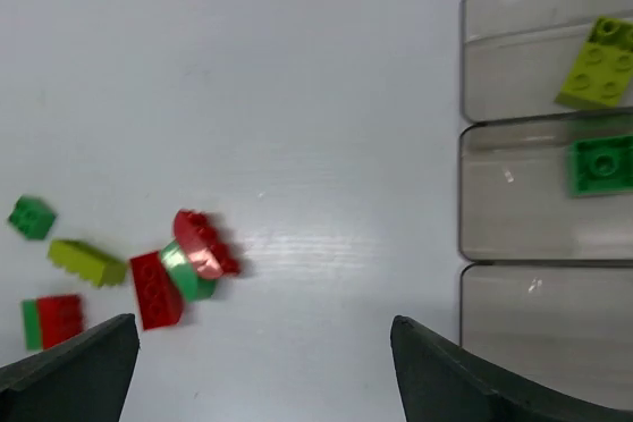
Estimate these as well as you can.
To move the dark green brick located at (601,162) toward the middle of the image, do I slide it right or left?
left

Would the dark green brick located at (601,162) have to move rightward in the picture to reach its centre?
no

Reading the picture upward from its lower edge, which comes last, the yellow-green brick located at (599,62) or the dark green brick located at (601,162)?
the yellow-green brick

